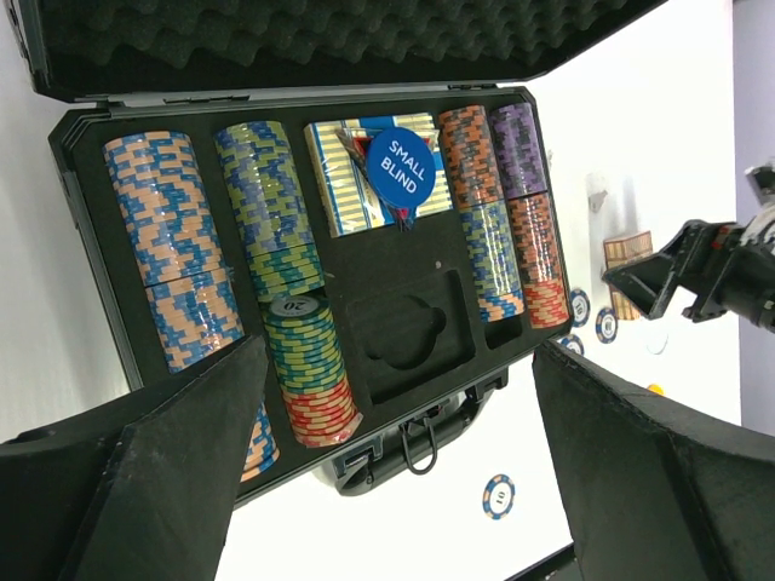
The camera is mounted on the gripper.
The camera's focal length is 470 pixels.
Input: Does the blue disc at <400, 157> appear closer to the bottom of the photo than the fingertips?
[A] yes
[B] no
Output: [B] no
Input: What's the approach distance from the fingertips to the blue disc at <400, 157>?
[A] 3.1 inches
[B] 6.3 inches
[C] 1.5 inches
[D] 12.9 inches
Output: [B] 6.3 inches
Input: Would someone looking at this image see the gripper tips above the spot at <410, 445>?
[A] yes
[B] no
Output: [A] yes
